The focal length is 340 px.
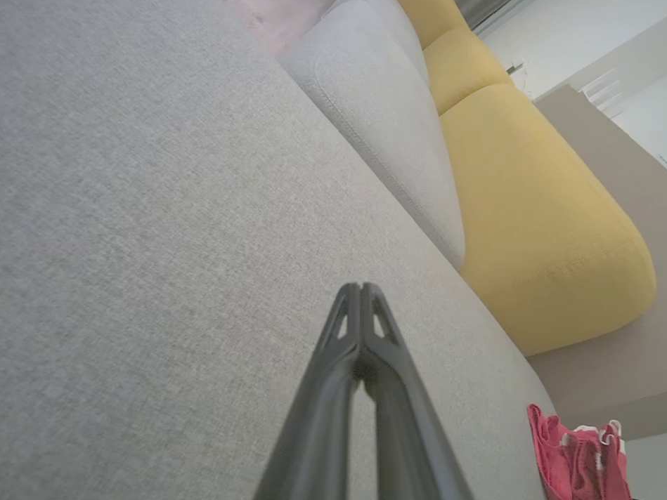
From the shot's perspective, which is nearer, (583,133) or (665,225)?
(665,225)

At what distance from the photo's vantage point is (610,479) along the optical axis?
375 millimetres

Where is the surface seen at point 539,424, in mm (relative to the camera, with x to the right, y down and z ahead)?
(294, 250, 454)

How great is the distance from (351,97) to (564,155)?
2.237ft

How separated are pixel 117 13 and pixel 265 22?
1.393 m

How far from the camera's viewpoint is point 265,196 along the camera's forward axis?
0.835 ft

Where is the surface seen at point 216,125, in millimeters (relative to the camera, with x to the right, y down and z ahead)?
(-83, -89, 254)

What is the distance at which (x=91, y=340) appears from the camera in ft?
0.471

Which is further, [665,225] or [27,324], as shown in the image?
[665,225]

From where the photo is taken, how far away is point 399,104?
2.666ft

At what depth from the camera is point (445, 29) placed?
242.0 cm

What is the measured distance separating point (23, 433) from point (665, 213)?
131.4 centimetres

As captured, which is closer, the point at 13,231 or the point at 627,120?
the point at 13,231

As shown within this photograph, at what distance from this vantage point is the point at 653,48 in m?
1.473

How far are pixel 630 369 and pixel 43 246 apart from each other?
1034 mm

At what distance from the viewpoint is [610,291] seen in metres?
0.689

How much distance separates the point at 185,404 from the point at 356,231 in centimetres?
21.2

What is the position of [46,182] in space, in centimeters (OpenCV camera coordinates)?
(-12.6, -3.0, 15.6)

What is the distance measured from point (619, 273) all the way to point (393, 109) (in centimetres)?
59.2

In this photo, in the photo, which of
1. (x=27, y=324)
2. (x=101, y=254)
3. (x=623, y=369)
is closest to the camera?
(x=27, y=324)

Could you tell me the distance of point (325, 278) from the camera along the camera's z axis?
0.261m

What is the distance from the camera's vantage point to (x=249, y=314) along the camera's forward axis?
20.0cm

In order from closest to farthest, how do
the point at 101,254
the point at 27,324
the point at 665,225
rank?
the point at 27,324, the point at 101,254, the point at 665,225
